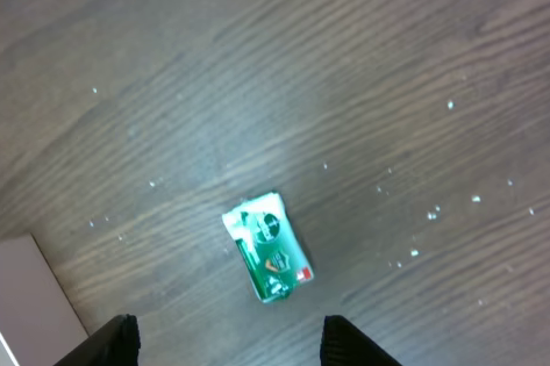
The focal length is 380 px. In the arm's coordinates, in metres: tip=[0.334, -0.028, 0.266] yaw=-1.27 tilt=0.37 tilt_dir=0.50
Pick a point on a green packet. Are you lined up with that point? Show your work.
Green packet: pixel (256, 222)
Spot straight below the gripper: (246, 220)
Gap right in the picture ≈ 0.009 m
Gap up in the picture ≈ -0.002 m
Picture right, in the arm's axes = (cos(yaw), sin(yaw)) = (cos(-1.27), sin(-1.27)) = (0.296, -0.955)
Picture up, in the arm's axes = (-sin(yaw), cos(yaw)) = (0.955, 0.296)
Move = gap right × picture right + gap up × picture up = 0.009 × (0.296, -0.955) + (-0.002) × (0.955, 0.296) = (0.001, -0.009) m
Goal = tip + move = (0.334, -0.028) + (0.001, -0.009) = (0.335, -0.037) m
Length of the move = √(0.001² + (-0.009)²) = 0.009 m
Lined up (within 0.02 m)? 0.009 < 0.02, so yes
